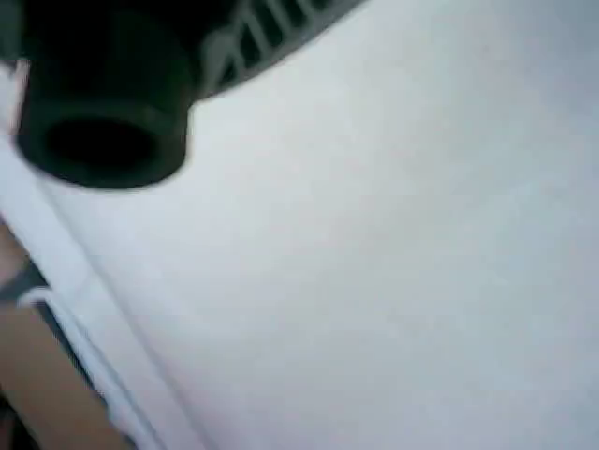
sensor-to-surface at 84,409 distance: 25.7 centimetres
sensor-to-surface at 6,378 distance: 24.5 centimetres
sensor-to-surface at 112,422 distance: 26.2 centimetres
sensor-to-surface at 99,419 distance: 26.0 centimetres
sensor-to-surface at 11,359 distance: 24.6 centimetres
